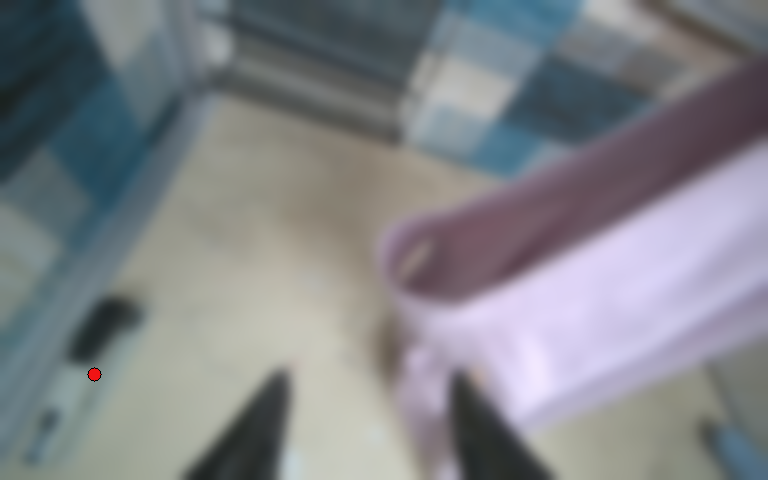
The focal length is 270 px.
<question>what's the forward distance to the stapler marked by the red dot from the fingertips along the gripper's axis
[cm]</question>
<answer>13.2 centimetres</answer>
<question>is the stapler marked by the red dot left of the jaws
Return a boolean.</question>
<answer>True</answer>
